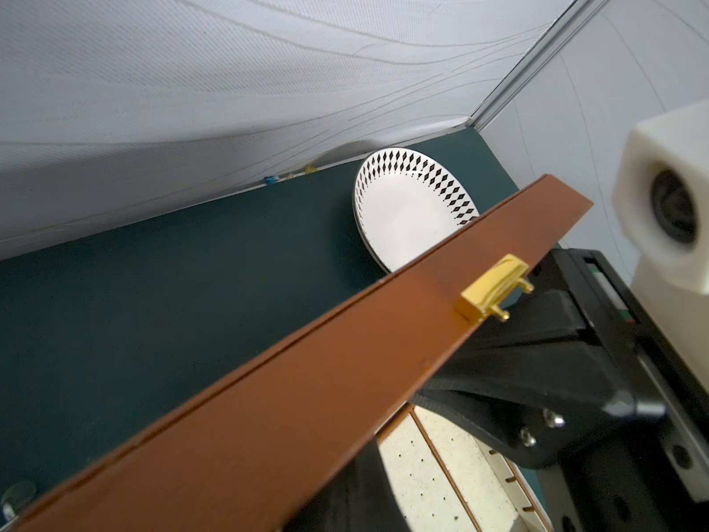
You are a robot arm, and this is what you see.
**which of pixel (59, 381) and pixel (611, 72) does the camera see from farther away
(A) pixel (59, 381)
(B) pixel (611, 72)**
(B) pixel (611, 72)

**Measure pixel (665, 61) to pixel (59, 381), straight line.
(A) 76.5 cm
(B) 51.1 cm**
(A) 76.5 cm

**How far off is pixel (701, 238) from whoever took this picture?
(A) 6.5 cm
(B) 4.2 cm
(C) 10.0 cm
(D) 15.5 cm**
(A) 6.5 cm

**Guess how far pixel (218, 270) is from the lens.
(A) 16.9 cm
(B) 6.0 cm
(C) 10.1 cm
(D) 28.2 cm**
(D) 28.2 cm

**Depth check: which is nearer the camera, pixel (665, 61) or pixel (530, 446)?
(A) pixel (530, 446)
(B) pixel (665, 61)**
(A) pixel (530, 446)

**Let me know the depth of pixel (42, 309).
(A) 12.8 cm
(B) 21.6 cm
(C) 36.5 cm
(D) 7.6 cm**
(B) 21.6 cm

